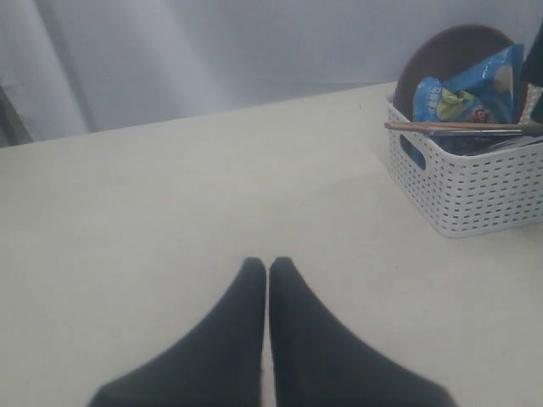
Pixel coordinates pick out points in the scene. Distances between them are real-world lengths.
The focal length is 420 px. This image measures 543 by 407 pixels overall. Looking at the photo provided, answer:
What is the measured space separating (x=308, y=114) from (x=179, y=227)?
0.884 feet

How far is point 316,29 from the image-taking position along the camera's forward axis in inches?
26.63

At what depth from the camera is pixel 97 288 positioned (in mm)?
365

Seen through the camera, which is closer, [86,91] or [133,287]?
[133,287]

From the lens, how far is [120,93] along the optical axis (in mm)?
680

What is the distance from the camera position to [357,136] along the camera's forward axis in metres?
0.528

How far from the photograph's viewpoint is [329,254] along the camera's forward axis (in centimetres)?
36.6

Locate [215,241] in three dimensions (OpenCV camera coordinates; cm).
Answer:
(-5.2, 5.4, 39.8)

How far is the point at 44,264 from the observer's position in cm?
39.9

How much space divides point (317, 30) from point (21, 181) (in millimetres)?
484

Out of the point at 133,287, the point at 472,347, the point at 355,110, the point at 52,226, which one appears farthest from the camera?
the point at 355,110

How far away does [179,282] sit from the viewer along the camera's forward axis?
0.360m

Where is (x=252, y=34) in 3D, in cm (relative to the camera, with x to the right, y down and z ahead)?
(-2.8, -23.7, 66.2)

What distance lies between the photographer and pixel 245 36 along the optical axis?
2.171ft

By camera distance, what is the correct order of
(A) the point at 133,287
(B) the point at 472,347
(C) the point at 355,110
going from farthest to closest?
(C) the point at 355,110
(A) the point at 133,287
(B) the point at 472,347

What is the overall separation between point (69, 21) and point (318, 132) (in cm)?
39.6

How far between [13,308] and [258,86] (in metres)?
0.490

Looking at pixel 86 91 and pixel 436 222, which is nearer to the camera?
pixel 436 222

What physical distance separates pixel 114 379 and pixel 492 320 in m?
0.266

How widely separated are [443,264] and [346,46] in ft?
1.535

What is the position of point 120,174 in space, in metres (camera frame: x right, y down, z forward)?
(-0.185, -0.013, 0.520)

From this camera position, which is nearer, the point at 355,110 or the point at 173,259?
the point at 173,259

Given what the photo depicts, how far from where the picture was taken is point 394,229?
38.1cm
